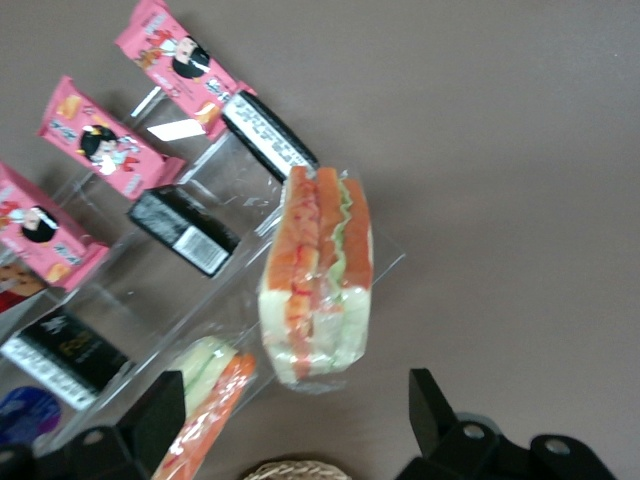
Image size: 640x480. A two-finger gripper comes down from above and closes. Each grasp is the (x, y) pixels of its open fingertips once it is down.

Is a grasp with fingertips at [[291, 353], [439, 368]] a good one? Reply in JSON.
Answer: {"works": false, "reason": "finger_hits_object"}

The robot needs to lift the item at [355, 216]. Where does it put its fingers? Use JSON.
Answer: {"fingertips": [[240, 307], [387, 311]]}

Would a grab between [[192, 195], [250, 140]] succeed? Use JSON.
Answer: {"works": false, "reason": "finger_hits_object"}

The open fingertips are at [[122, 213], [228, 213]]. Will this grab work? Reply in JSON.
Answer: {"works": false, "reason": "slips"}

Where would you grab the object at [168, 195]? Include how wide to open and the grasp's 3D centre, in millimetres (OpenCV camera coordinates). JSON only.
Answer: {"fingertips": [[164, 250], [218, 195]], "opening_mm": 61, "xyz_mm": [-102, -13, 293]}

